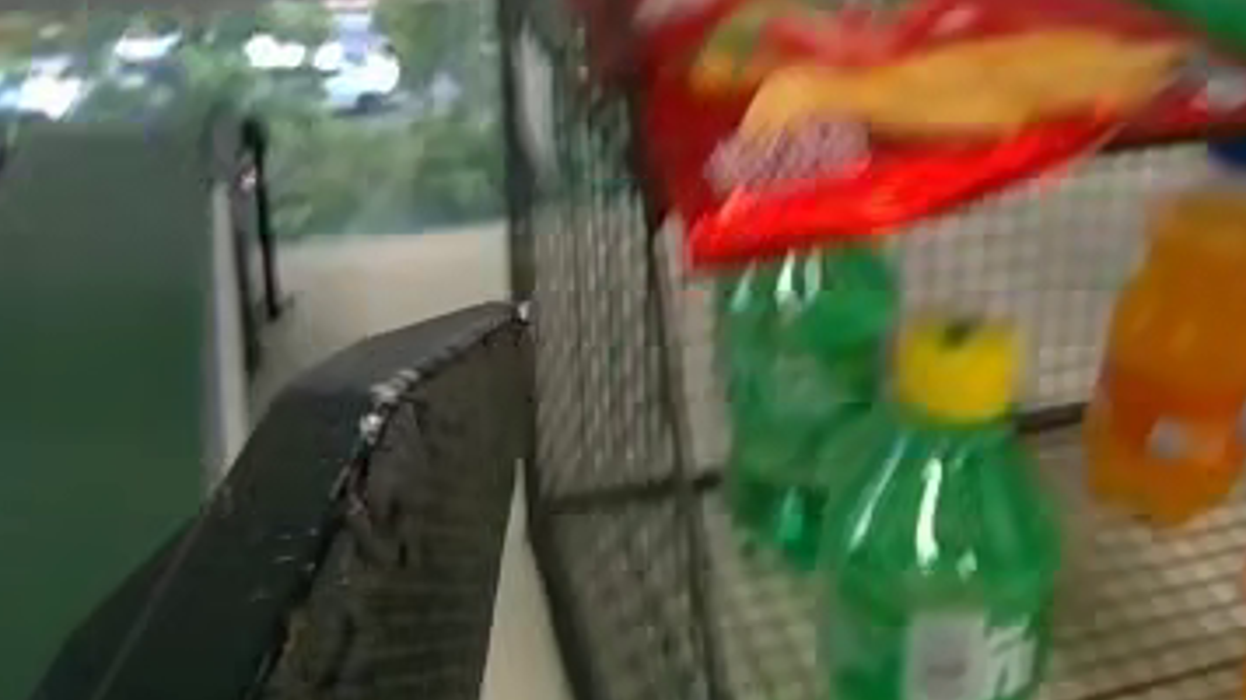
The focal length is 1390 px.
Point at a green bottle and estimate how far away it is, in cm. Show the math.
Location: (943, 547)
Endpoints: (829, 595), (1053, 603)
Size in the image = √((1053 − 829)² + (603 − 595)²) = 224 px
Actual size ≈ 5.3 cm
Depth = focal length × actual size ÷ size in the image = 1390 × 5.3 ÷ 224 = 32.9 cm
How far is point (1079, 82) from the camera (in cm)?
28.9
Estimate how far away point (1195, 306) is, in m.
0.456
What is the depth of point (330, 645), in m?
0.065
